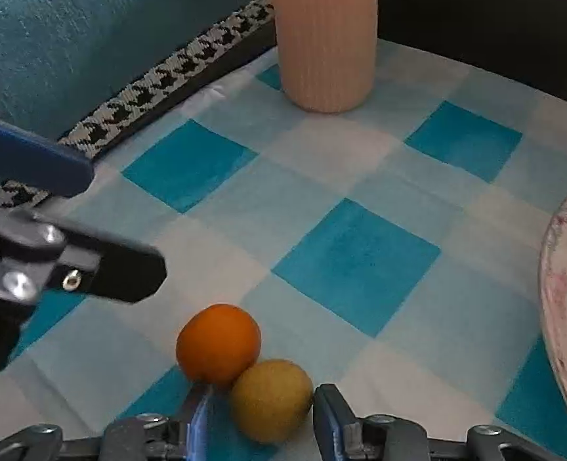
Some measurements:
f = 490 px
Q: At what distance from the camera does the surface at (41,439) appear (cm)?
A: Estimated at 7.8 centimetres.
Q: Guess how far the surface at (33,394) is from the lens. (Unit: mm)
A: Maybe 177 millimetres.
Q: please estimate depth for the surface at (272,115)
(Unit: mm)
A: 290 millimetres from the camera.
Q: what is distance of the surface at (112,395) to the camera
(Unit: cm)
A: I'd estimate 17.7 centimetres.
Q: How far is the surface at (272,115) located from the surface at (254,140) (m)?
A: Close to 0.025 metres.
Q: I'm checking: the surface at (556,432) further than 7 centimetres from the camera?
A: Yes.
